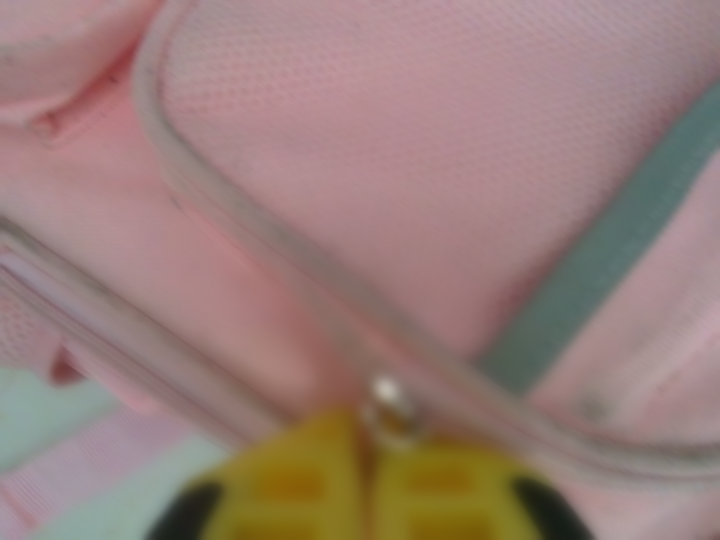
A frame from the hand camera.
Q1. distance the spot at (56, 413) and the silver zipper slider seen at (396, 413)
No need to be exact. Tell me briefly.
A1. I'd say 7 inches.

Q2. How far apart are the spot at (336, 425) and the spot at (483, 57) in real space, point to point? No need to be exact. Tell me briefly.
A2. Looks like 3 inches.

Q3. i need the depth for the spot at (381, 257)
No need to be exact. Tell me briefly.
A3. About 3 inches from the camera.

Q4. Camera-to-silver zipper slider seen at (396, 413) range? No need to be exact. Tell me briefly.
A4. Roughly 3 inches.

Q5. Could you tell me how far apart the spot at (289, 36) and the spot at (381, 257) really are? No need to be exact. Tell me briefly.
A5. It's about 2 inches.

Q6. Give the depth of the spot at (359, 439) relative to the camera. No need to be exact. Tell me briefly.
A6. 3 inches or so.

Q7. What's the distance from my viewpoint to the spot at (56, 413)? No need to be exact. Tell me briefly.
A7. 7 inches, roughly.

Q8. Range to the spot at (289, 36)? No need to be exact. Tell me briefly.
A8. Maybe 3 inches.

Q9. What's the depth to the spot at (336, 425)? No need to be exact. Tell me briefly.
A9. The depth is 3 inches.

